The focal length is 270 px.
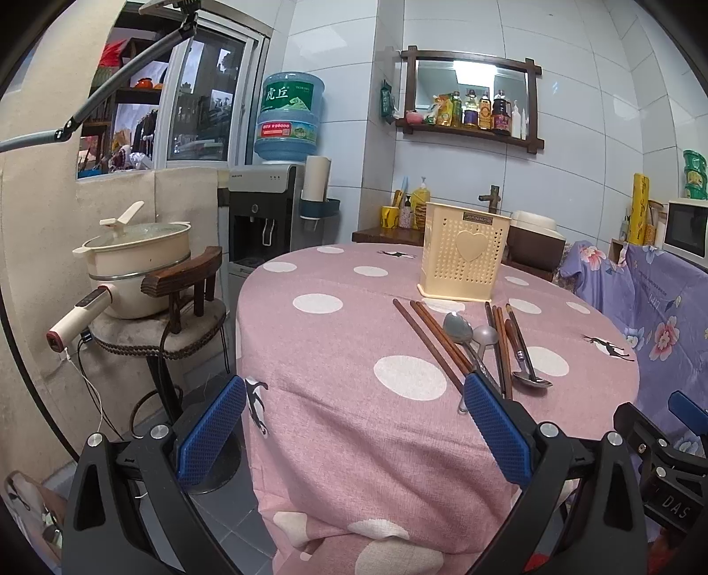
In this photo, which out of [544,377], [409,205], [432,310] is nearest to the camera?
[544,377]

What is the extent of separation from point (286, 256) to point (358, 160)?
0.64m

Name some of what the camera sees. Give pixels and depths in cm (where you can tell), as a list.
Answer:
- cream pot (137, 261): 39.6 cm
- utensil holder (463, 257): 41.0 cm
- water dispenser (261, 217)

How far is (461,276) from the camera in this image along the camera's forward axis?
42.5 centimetres

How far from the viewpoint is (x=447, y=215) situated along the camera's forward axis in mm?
385

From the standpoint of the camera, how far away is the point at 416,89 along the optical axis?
1134 mm

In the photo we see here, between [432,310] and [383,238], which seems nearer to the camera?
[432,310]

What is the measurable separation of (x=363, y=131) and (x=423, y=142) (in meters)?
0.44

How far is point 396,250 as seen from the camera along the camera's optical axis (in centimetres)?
77.5

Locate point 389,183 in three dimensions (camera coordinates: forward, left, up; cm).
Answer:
(133.0, -18.4, 59.4)

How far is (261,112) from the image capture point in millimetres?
847

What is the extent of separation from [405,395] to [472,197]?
128.7 cm

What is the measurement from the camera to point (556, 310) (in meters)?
0.43

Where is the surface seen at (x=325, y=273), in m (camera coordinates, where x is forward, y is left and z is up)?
(0.516, 0.056, 0.045)

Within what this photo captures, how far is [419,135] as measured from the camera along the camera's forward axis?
1.22 m

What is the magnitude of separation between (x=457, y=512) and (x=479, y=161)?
141.9 centimetres

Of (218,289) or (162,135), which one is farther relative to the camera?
(218,289)

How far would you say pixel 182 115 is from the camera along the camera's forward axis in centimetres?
72.4
